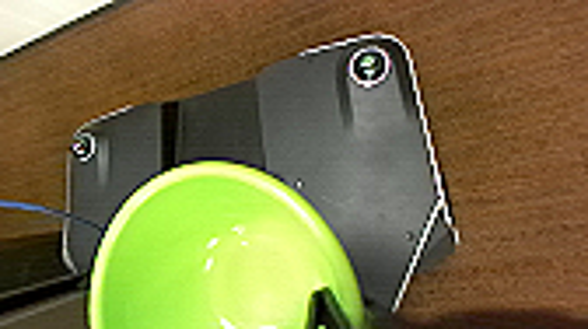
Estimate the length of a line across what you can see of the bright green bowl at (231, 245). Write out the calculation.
Real size: about 10.9 cm
Endpoints: (99, 245), (341, 245)
Size in pixels = 341 - 99 = 242 px
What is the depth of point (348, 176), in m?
0.428
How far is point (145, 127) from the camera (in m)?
0.575
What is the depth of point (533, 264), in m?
0.483
